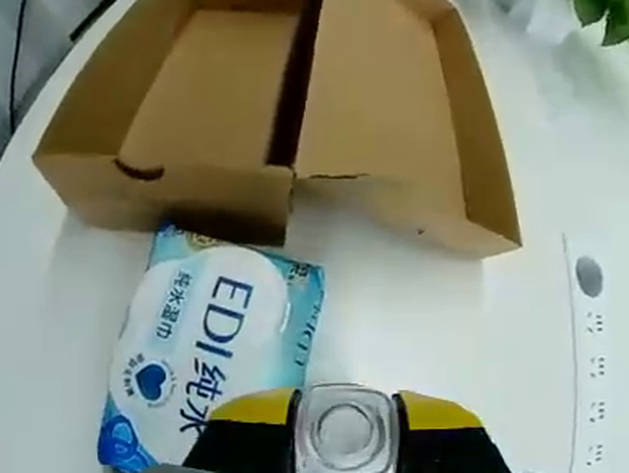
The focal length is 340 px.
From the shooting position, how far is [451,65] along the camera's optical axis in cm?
29.7

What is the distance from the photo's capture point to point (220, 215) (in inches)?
7.36

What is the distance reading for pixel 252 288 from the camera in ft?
0.518

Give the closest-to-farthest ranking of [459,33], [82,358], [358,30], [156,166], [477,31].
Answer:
[156,166], [82,358], [358,30], [459,33], [477,31]

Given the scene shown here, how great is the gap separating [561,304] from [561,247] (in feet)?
0.183

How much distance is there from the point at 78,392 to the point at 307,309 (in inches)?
6.89

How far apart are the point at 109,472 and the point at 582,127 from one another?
1.977ft

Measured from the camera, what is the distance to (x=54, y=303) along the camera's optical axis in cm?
19.8

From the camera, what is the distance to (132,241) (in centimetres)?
22.3

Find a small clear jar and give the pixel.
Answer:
(347,429)

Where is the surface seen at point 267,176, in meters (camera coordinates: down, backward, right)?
(-0.027, -0.152, -0.021)

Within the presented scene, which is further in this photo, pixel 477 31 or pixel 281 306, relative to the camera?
pixel 477 31

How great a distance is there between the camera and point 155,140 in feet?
0.827

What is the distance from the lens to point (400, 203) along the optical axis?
0.159 meters

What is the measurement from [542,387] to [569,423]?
5.1 centimetres

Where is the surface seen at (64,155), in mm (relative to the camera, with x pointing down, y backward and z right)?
(-41, -141, -132)

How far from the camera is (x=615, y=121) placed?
14.29 inches

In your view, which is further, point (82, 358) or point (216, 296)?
point (82, 358)
